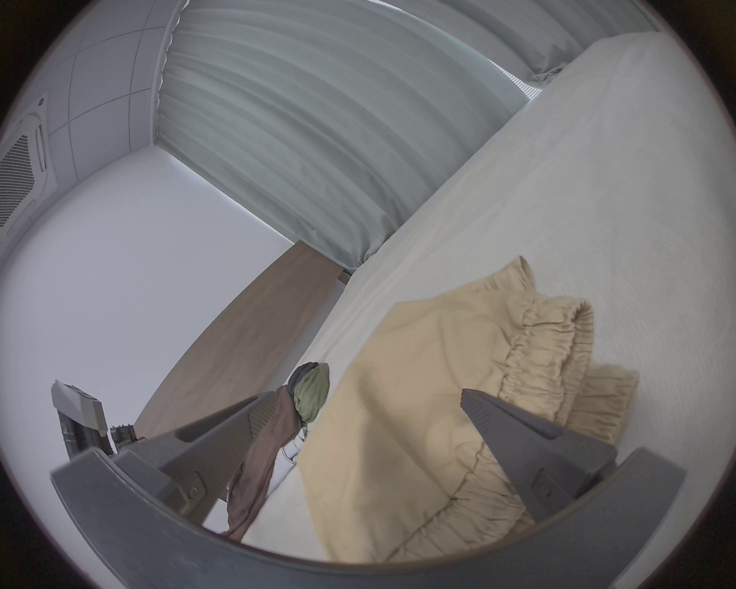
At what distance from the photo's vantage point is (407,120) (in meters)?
0.71

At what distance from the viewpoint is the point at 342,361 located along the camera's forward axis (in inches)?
16.69

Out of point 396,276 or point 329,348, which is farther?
point 329,348

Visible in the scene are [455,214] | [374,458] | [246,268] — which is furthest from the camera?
[246,268]

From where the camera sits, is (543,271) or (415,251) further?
(415,251)

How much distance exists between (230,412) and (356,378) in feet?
0.47

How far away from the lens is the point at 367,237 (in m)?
1.21

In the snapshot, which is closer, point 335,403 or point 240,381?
point 335,403

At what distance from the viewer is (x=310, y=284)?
1.23 m

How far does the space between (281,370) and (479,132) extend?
144.0 cm

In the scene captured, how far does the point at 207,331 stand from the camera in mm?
802

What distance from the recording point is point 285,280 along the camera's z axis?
3.787 feet

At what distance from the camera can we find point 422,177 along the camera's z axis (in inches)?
34.73

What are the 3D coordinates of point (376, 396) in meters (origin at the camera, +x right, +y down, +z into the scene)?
(0.008, 0.088, 0.161)

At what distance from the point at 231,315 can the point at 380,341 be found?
38.85 inches

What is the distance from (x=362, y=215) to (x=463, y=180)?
678mm

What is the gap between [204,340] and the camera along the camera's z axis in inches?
30.52

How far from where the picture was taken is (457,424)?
10.9 cm

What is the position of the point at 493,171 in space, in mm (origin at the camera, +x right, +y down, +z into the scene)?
(290, -286, 365)

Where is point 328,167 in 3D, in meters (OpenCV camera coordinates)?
(-0.214, -0.699, 0.967)

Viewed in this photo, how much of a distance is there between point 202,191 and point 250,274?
2.999ft

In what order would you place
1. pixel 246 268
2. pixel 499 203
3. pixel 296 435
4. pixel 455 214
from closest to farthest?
pixel 499 203 → pixel 296 435 → pixel 455 214 → pixel 246 268

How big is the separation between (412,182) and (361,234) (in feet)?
1.45
